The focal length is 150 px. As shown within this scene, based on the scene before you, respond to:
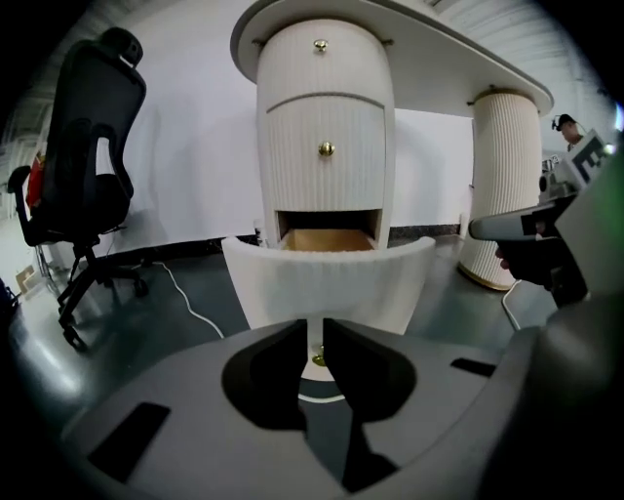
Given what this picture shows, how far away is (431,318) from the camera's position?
12.60 inches

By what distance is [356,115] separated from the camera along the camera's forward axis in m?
0.210

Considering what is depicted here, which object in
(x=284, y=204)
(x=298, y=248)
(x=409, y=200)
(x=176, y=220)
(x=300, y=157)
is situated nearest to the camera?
(x=300, y=157)

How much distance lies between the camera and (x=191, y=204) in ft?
2.016

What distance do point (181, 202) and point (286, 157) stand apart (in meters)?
0.723

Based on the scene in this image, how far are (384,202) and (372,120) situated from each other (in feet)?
0.576

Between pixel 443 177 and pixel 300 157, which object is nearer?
pixel 300 157

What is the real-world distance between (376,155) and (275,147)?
20.7 cm

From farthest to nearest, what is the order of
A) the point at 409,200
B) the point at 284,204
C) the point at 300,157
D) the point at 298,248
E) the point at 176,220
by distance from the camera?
the point at 409,200, the point at 176,220, the point at 298,248, the point at 284,204, the point at 300,157

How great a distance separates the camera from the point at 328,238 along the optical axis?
44.9 centimetres

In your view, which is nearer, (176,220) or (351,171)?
(351,171)

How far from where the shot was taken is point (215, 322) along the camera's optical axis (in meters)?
0.341

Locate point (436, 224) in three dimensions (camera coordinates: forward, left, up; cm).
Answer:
(86.2, -88.0, 18.4)

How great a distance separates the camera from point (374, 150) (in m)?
0.249

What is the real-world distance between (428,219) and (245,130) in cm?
118.6

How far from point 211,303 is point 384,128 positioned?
66.5cm

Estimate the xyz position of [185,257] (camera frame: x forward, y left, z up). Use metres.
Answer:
(0.711, 0.754, -0.044)

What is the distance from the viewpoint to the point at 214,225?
2.213 feet

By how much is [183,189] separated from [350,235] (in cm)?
83.2

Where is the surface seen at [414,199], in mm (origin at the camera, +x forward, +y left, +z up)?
(774, -627, 309)

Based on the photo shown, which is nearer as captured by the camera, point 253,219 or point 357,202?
point 357,202

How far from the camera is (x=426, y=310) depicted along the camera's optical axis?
350 mm

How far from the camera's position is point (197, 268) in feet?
1.992
